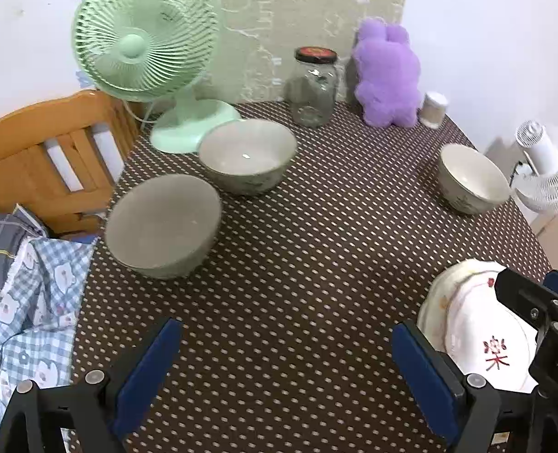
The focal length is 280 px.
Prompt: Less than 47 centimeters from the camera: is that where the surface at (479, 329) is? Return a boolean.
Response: True

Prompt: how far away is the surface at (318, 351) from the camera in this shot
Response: 25 centimeters

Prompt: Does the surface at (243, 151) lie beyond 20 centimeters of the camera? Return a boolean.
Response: True

